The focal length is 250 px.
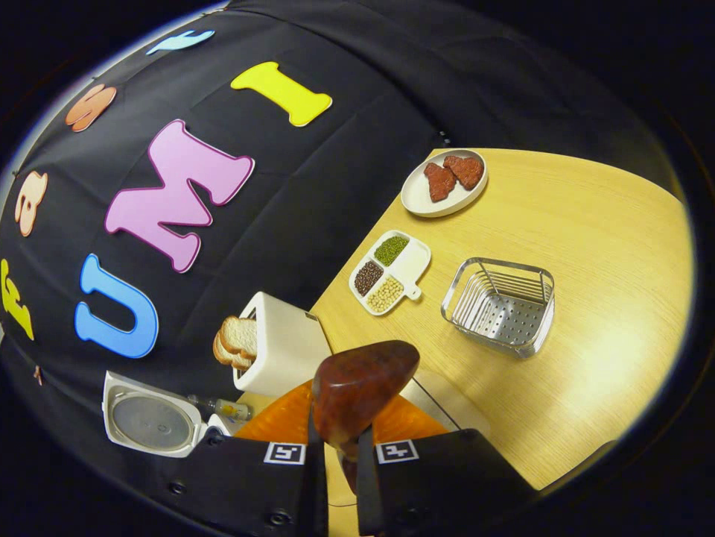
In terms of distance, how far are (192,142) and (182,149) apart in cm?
3.3

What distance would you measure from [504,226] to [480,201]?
79 mm

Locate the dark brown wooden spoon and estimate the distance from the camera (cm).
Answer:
(362, 388), 7.1 cm

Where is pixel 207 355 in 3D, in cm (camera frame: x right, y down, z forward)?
(-45.2, 30.1, 57.9)

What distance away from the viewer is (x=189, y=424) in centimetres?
32.3

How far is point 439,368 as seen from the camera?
0.891 feet

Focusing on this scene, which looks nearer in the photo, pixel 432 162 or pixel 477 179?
pixel 477 179

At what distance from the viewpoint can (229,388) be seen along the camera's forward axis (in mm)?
635

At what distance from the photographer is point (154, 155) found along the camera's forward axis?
1.213 ft

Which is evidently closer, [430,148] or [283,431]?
[283,431]

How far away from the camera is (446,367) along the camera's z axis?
26.7cm

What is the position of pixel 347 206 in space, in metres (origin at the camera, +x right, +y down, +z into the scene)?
(-0.026, -0.197, 0.649)

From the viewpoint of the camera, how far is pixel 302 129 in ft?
1.712

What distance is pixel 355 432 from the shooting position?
0.075 meters

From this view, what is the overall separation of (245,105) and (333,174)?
1.114ft

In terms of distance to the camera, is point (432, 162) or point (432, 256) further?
point (432, 162)

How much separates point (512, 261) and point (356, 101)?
65.2 cm

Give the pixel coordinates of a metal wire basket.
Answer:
[500,306]

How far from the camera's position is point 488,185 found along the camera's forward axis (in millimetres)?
356
